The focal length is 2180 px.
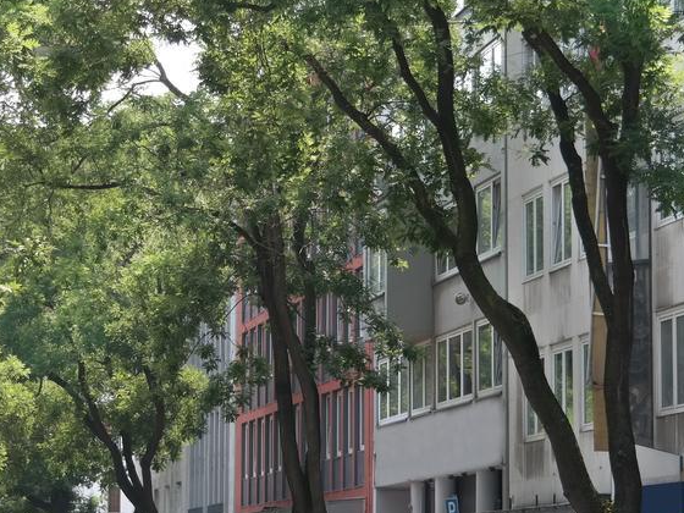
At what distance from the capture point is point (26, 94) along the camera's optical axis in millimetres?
24370

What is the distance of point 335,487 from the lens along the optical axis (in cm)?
6108

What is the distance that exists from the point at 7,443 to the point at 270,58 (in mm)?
39199

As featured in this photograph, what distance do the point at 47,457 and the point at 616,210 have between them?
43250mm

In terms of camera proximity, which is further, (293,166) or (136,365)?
(136,365)

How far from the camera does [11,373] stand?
64.2m

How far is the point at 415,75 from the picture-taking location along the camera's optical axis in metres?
27.3

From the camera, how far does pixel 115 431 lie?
6014 cm

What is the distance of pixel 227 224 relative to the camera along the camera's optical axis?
3383 cm

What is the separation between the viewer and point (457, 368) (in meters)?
48.0

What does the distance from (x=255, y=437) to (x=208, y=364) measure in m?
32.0

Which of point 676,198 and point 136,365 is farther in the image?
point 136,365

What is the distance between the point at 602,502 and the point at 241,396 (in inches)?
733

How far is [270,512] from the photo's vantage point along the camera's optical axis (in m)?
70.4

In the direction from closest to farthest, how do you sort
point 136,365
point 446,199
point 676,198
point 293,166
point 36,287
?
point 676,198
point 293,166
point 446,199
point 36,287
point 136,365

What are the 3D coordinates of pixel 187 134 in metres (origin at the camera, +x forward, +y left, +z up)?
(31.57, 2.24, 1.76)

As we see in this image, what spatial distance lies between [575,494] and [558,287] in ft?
52.2

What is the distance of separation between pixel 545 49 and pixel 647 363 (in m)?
12.6

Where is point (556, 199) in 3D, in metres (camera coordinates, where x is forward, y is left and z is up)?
(41.42, -4.08, 1.08)

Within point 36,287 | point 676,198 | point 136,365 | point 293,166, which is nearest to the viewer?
point 676,198

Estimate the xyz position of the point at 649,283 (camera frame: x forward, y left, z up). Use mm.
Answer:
(36363, -5123, -458)

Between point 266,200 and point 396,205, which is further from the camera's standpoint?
point 266,200

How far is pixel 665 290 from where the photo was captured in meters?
35.7
